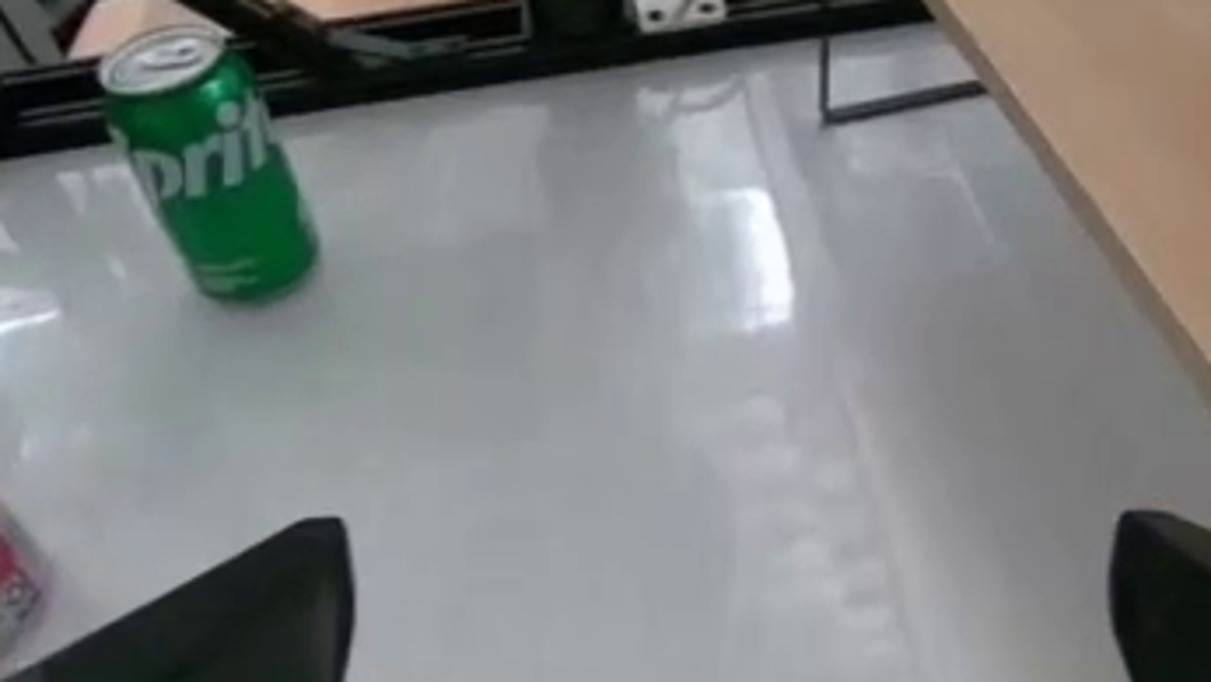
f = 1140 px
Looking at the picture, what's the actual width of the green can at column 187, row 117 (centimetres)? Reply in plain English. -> Around 6.1 cm across.
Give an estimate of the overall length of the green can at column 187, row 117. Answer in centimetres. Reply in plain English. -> Somewhere around 12.9 cm.
